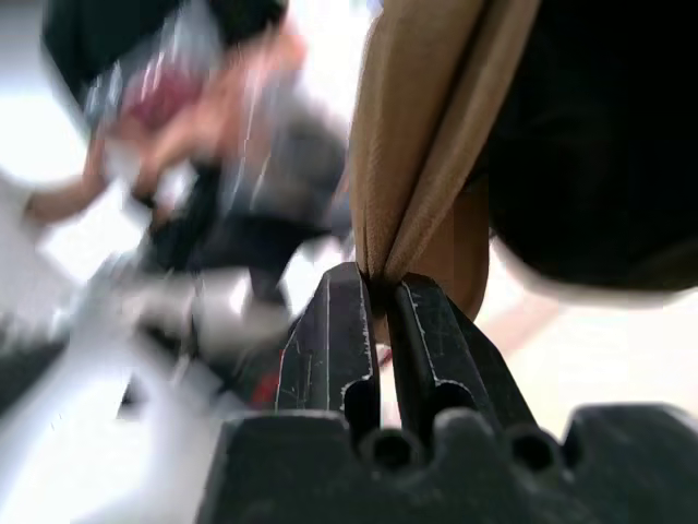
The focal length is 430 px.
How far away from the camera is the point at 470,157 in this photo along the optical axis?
0.07 metres

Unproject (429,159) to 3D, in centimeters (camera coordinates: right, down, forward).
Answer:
(1.6, -1.8, 7.8)

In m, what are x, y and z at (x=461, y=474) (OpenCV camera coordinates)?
(0.015, 0.026, 0.052)

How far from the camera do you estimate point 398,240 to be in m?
0.08

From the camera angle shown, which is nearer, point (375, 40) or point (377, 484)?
point (377, 484)

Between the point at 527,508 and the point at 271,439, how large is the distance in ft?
0.10

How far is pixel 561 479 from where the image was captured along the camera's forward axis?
50mm

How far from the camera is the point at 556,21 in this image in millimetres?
176

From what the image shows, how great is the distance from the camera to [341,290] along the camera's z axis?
0.08 metres

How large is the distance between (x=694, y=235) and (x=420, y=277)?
0.468 ft

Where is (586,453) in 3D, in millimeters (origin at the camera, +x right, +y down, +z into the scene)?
(31, 24, 54)

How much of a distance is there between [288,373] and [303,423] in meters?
0.01

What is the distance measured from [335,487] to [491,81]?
0.07 meters

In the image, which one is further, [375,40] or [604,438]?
[375,40]

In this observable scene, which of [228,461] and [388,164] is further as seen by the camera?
[388,164]

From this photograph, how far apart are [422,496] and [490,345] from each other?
0.097ft

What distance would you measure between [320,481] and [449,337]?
0.03m

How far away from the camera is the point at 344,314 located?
72mm

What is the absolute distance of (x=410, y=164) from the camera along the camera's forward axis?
0.258 ft

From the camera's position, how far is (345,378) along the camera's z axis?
62 mm

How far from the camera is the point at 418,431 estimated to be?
0.07 metres
